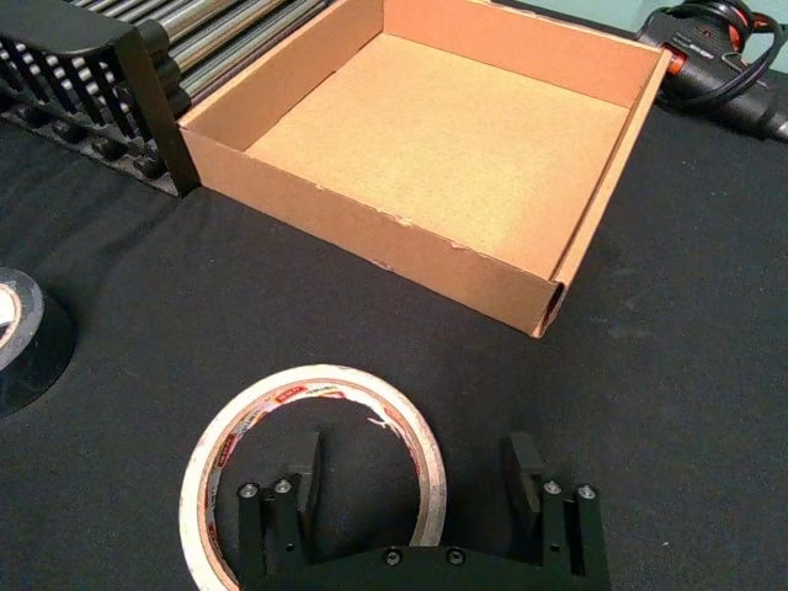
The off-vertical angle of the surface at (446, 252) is 1°.
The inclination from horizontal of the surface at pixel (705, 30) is 28°.
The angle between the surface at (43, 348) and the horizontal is 90°.
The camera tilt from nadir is 35°.
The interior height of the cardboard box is 38 mm.
